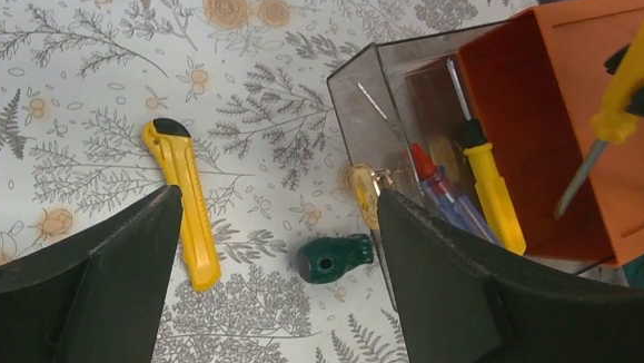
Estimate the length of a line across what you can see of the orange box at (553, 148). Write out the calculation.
Physical span ~ 16.8 cm
Edge pixels: (553, 3), (553, 256)
Apparent span = 256 - 3 = 253 px
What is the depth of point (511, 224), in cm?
29.0
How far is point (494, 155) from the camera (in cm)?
32.0
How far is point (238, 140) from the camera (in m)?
0.34
